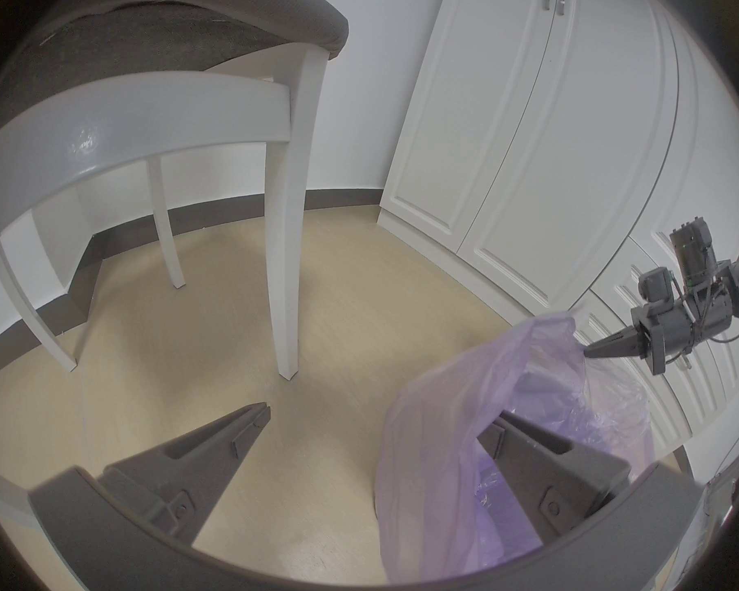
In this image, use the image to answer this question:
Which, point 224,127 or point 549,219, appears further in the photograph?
point 549,219

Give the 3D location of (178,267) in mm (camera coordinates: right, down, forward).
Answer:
(-442, -68, 380)

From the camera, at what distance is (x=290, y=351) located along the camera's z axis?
291mm

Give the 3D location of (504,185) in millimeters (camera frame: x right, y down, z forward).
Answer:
(397, -324, 519)

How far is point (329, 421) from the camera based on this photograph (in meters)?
0.309

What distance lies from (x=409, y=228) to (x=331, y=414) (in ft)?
2.403

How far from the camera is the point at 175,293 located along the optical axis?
1.275 feet

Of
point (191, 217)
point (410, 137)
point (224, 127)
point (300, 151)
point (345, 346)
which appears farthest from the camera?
point (410, 137)

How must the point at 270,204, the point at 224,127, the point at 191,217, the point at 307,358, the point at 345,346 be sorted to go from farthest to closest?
the point at 191,217 > the point at 345,346 > the point at 307,358 > the point at 270,204 > the point at 224,127

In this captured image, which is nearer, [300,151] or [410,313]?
[300,151]

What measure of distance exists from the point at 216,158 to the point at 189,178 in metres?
0.104

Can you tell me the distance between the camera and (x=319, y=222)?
81.5 centimetres

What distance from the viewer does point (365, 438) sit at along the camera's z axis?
30.3cm

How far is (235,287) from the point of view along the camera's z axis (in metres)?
0.457

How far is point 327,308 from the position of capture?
1.609ft

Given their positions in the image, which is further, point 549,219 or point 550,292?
point 550,292

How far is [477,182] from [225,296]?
772 mm

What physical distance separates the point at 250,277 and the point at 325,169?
1.930 ft

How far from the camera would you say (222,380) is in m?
0.300

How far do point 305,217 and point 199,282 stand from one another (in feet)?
1.682

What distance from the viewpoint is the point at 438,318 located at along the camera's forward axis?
0.574 metres

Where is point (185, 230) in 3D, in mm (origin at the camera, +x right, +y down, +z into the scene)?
(-619, -225, 552)

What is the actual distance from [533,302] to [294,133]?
2.363 ft
